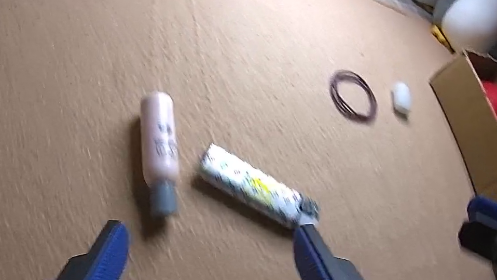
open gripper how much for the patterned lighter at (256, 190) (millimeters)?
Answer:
23
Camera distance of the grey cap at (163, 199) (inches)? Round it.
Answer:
6
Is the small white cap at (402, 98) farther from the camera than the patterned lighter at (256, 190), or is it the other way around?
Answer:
small white cap
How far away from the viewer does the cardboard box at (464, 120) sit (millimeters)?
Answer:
277
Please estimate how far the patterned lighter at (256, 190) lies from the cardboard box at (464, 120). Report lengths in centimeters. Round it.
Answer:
28
